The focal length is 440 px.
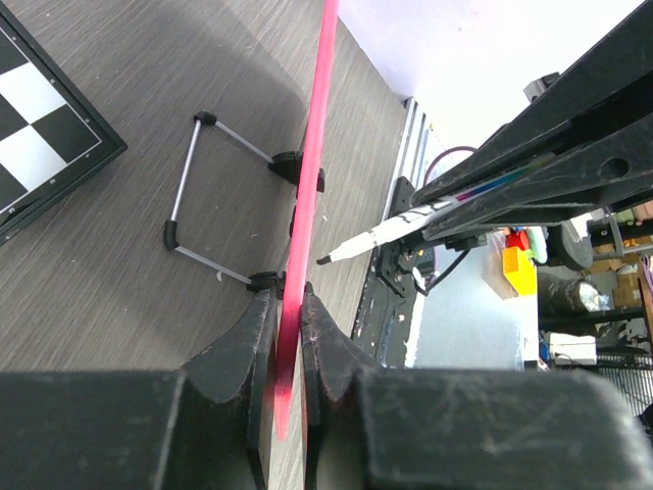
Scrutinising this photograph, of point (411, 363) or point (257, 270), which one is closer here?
point (257, 270)

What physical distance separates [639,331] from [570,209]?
11.294 ft

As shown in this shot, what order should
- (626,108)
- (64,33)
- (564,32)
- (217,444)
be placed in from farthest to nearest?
(564,32)
(64,33)
(626,108)
(217,444)

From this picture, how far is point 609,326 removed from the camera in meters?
3.145

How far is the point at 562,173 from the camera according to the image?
187mm

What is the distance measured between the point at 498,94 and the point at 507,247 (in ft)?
1.219

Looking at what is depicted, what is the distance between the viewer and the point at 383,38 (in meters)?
0.764

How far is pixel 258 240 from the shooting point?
456mm

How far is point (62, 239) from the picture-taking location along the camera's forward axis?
307mm

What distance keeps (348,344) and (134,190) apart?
0.319m

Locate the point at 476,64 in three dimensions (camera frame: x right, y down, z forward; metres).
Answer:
(0.255, -0.307, 0.772)

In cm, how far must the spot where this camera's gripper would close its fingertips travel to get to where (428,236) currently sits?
9.4

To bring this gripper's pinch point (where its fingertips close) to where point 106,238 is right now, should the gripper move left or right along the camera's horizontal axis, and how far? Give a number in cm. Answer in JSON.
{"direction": "left", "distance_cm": 15.8}

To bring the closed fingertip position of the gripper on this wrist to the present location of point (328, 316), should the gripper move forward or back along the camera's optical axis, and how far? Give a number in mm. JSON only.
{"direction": "back", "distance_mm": 33}

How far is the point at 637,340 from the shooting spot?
297.6cm

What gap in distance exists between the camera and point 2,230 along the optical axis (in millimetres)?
266

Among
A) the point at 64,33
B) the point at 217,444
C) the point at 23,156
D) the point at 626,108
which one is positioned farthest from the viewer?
the point at 64,33

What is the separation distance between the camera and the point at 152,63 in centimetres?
40.6

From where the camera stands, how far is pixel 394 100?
78.9 cm

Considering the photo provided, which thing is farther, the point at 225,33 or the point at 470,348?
the point at 470,348

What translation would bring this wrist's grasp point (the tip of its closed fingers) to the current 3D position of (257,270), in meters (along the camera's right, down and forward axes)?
(-0.056, 0.007, 0.297)

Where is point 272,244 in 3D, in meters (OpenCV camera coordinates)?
(-0.058, 0.000, 0.471)

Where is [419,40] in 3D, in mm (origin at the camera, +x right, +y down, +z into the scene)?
(156, -345, 757)

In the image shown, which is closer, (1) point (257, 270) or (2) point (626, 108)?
(2) point (626, 108)

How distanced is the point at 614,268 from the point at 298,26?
3444mm

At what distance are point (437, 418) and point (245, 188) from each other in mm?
444

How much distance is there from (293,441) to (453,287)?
0.448 m
